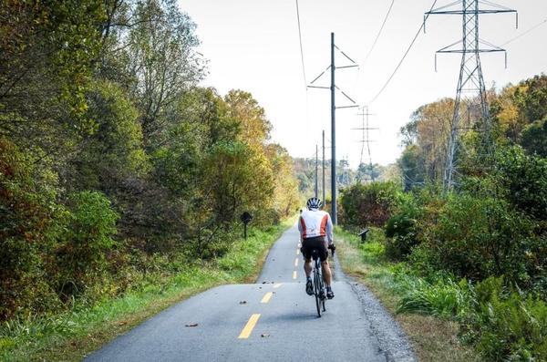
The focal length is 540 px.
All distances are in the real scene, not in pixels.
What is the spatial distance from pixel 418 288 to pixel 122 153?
16.8 m

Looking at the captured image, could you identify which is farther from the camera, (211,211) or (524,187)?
(211,211)

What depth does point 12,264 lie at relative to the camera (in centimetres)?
1075

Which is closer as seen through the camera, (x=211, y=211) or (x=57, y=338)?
(x=57, y=338)

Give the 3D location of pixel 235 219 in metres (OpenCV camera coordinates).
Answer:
(-2.55, 2.58, 36.22)

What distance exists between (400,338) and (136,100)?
2599cm

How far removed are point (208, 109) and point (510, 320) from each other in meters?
38.6

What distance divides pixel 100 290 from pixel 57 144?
14.6ft

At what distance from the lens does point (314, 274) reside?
33.4ft

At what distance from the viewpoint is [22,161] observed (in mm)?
11430

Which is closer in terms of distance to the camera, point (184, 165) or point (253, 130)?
point (184, 165)

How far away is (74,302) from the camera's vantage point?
12.9m

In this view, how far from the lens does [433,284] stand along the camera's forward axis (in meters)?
13.2

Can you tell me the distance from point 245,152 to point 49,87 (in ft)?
72.8

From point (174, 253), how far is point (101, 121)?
7.03 m

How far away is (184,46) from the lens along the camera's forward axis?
1268 inches

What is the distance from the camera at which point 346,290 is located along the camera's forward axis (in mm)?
13578

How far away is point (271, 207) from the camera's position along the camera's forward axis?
53062 mm

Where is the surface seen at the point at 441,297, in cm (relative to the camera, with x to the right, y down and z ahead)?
(300, 208, 957)

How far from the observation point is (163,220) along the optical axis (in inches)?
985

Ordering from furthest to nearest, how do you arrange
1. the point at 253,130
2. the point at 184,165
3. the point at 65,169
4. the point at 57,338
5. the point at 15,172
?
the point at 253,130
the point at 184,165
the point at 65,169
the point at 15,172
the point at 57,338

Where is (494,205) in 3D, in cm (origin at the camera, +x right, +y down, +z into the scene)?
(514, 57, 1249)

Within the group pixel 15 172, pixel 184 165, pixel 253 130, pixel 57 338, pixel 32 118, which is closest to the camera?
pixel 57 338
